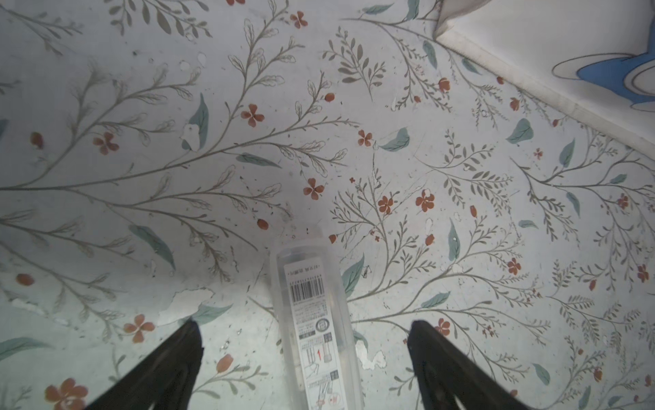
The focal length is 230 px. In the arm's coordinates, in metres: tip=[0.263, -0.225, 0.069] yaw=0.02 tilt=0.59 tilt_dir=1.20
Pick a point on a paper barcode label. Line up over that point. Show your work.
Paper barcode label: at (305, 289)
Spot straight below the gripper: (293, 296)
Gap right in the picture ≈ 0.007 m
Gap up in the picture ≈ 0.004 m
Picture right, in the arm's axes = (cos(yaw), sin(yaw)) = (cos(0.02), sin(0.02)) = (1.000, 0.020)
Picture up, in the arm's axes = (-sin(yaw), cos(yaw)) = (-0.020, 1.000)
Move = gap right × picture right + gap up × picture up = 0.007 × (1.000, 0.020) + 0.004 × (-0.020, 1.000) = (0.007, 0.004) m
New position = tip + move = (0.263, -0.225) + (0.007, 0.004) = (0.270, -0.221) m
Length of the move = √(0.007² + 0.004²) = 0.008 m
Lined up before the move (within 0.02 m)? 0.008 < 0.02, so yes
